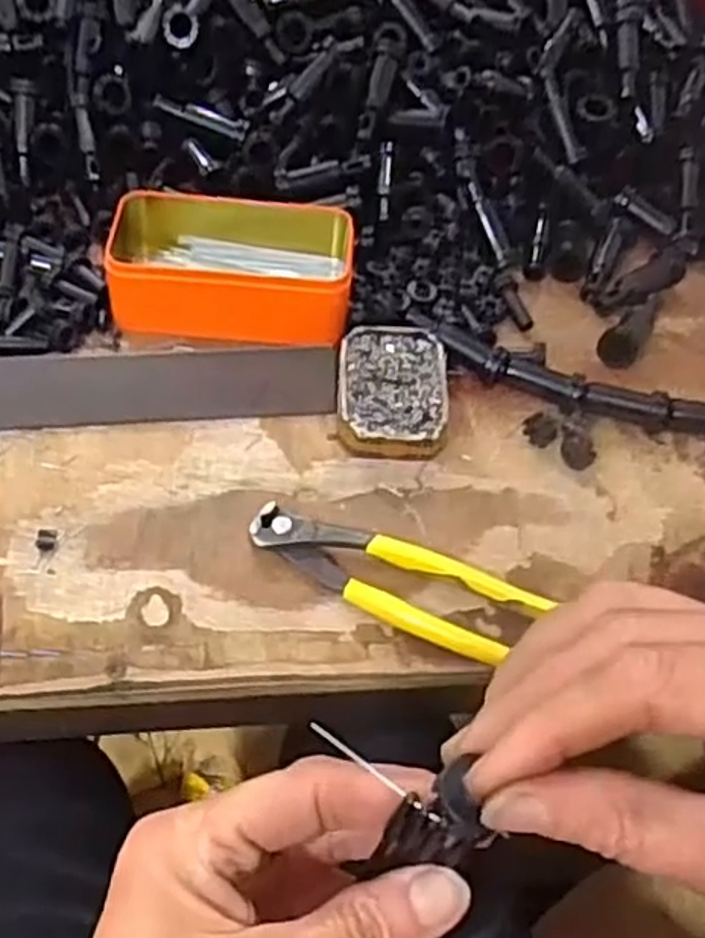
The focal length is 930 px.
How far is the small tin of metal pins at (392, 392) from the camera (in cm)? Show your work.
Endpoints: (392, 327), (392, 458)
Physical span ≈ 7.6 cm
Span in the image = 458 - 327 = 131 px
Depth = focal length · physical span / span in the image = 930 · 7.6 / 131 = 54.0 cm
